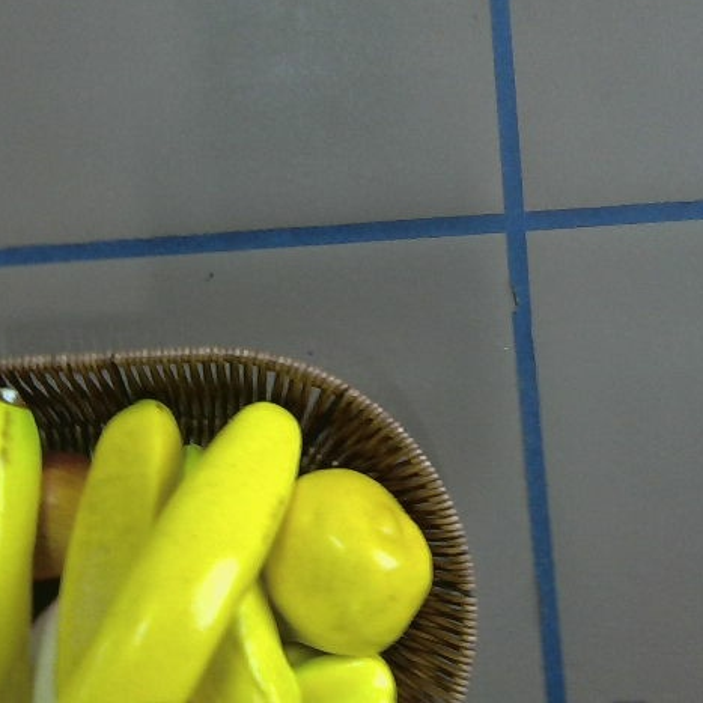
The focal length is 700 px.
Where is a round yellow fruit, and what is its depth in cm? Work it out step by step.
Pixel: (348, 571)
Endpoints: (320, 650), (382, 485)
Size in the image = sqrt((382 - 320)^2 + (650 - 485)^2) = 176 px
Actual size: about 7.3 cm
Distance from the camera = focal length * actual size / size in the image = 700 * 7.3 / 176 = 29.0 cm
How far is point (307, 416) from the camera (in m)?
0.335
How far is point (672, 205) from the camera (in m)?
0.356
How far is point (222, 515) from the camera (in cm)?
25.2
